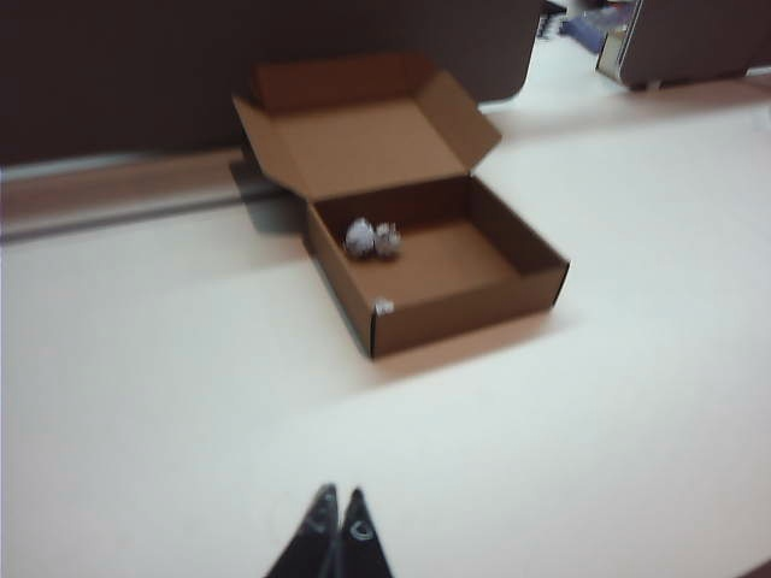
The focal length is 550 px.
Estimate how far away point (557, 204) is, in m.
0.713
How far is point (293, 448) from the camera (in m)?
0.427
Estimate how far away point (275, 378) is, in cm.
47.7
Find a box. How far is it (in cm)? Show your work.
Position in the image: (376, 137)
Edge pixels: (308, 237), (499, 135)
Size in the image = √((499 - 308)² + (237 - 135)²) = 217 px
True size ≈ 25.3 cm
Depth = focal length × true size / size in the image = 550 × 25.3 / 217 = 64.1 cm
